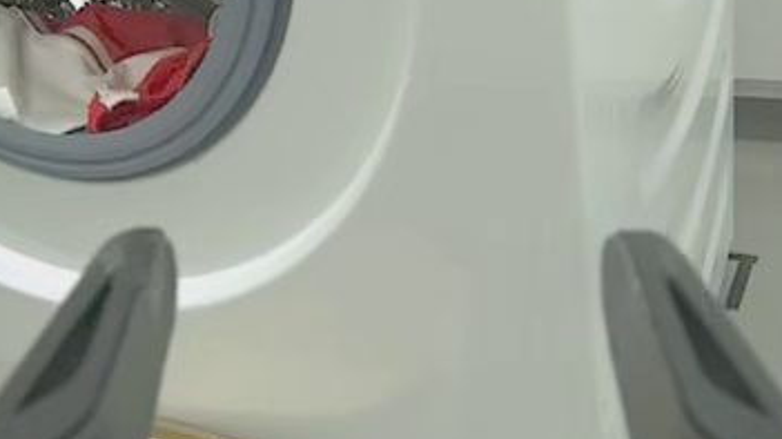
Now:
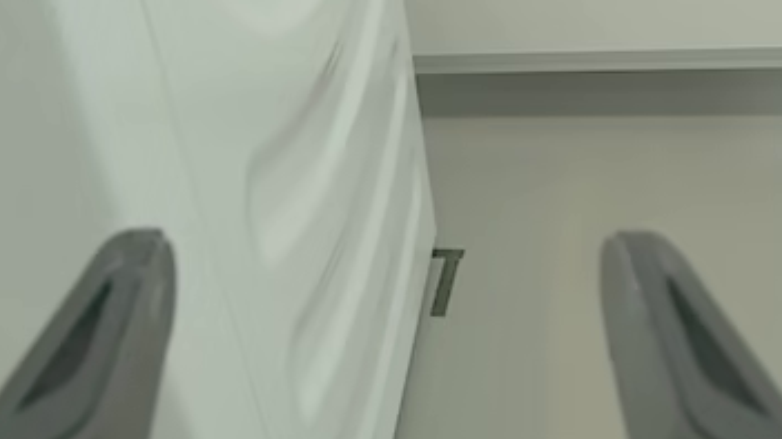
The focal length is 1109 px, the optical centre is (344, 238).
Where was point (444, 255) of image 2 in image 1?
[739, 258]
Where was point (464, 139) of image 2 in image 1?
[768, 161]
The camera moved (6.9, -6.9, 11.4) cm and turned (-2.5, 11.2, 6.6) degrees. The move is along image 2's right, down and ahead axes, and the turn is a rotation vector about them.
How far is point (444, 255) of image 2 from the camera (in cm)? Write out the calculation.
Same point in image 1: (739, 258)
Lens distortion: small
Without the rotation = (739, 258) rotated by (2.5, -11.2, -6.6) degrees = (506, 178)
Shift in y = 178 - 255 = -77 px
Pixels from centre = 178 - 238 = -60 px
Depth = (focal length * move down - pixels from centre * move ahead) / shift = (1109 * (-6.9) - (-60) * 11.4) / (-77) = (-7652.1 - (-684)) / (-77) = -6968.1 / (-77) = 90.5 cm
